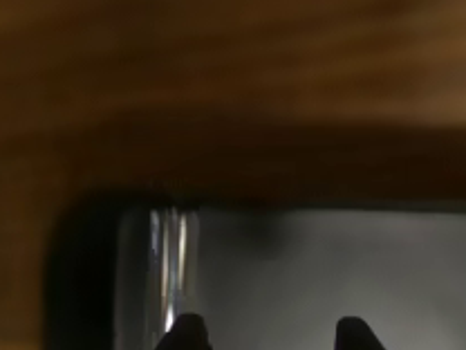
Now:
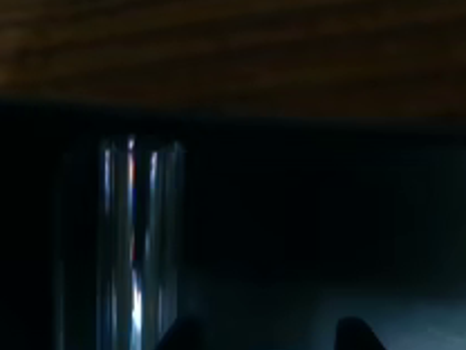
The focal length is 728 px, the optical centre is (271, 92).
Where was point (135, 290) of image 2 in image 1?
[168, 306]
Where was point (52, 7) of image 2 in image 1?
[117, 132]
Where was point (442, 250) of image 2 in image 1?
[352, 275]
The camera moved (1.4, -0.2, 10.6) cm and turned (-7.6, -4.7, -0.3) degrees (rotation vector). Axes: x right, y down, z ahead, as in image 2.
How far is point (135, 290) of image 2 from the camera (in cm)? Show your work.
Same point in image 1: (168, 306)
Lens distortion: small
Corrected for the turn = (168, 306) rotated by (7.6, 4.7, 0.3) degrees = (230, 203)
Disparity in x = 230 - 135 = 95 px
Pixels from centre = 230 - 271 = -41 px
Depth = (focal length * move right - pixels from centre * move ahead) / disparity = (728 * 1.4 - (-41) * 10.6) / 95 = (1019.2 - (-434.6)) / 95 = 1453.8 / 95 = 15.3 cm
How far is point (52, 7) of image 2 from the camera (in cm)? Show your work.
Same point in image 1: (117, 132)
Lens distortion: small
Corrected for the turn = (117, 132) rotated by (7.6, 4.7, 0.3) degrees = (178, 35)
Disparity in x = 178 - 52 = 126 px
Pixels from centre = 178 - 271 = -93 px
Depth = (focal length * move right - pixels from centre * move ahead) / disparity = (728 * 1.4 - (-93) * 10.6) / 126 = (1019.2 - (-985.8)) / 126 = 2005 / 126 = 15.9 cm
